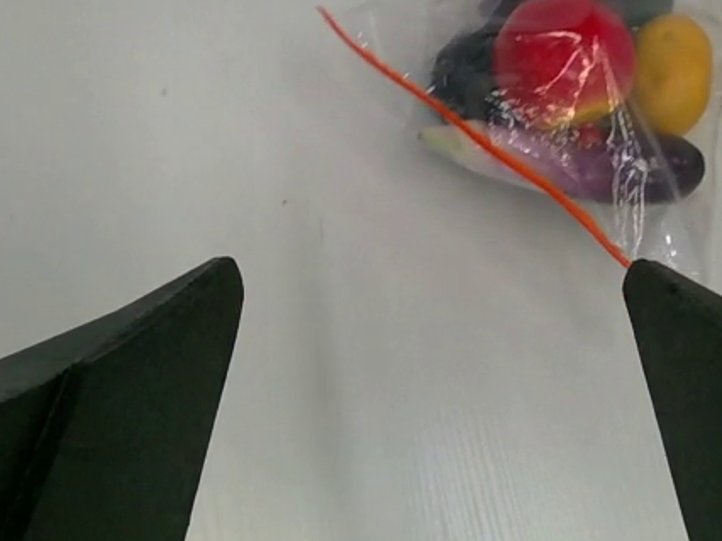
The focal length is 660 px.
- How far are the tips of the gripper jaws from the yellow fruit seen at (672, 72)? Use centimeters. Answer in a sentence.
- The gap from the gripper tips to the yellow fruit seen at (672, 72) is around 31.0 cm.
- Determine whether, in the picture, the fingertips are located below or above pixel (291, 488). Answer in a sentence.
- In the picture, the fingertips are above pixel (291, 488).
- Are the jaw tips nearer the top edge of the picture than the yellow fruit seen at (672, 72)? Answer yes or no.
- No.
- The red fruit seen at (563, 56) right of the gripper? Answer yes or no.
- yes
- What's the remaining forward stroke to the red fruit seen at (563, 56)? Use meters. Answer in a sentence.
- The axial distance from the jaws to the red fruit seen at (563, 56) is 0.207 m.
